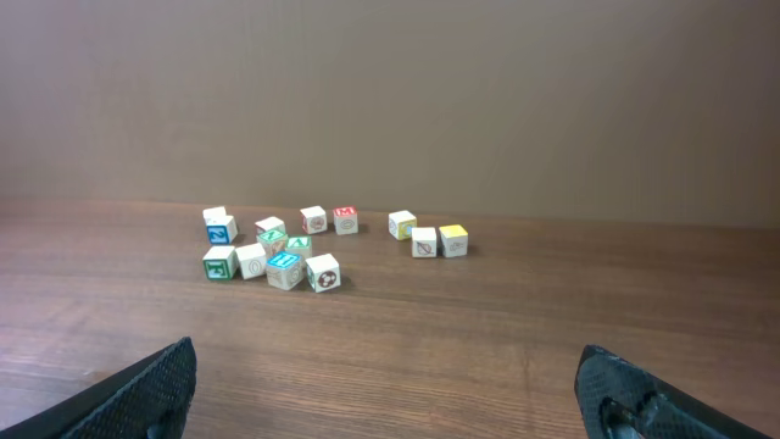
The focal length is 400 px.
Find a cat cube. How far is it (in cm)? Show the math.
Location: (285, 266)
Edge pixels: (284, 253), (284, 289)
Span in the image = 289 − 253 = 36 px
Real span ≈ 4.2 cm
Depth = focal length × real span / span in the image = 400 × 4.2 / 36 = 46.7 cm
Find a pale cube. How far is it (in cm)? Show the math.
Location: (250, 254)
Edge pixels: (248, 245), (256, 275)
Span in the image = √((256 − 248)² + (275 − 245)²) = 31 px
Real span ≈ 3.8 cm
Depth = focal length × real span / span in the image = 400 × 3.8 / 31 = 49.0 cm
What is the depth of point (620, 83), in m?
0.522
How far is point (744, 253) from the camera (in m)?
0.505
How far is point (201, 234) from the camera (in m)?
0.584
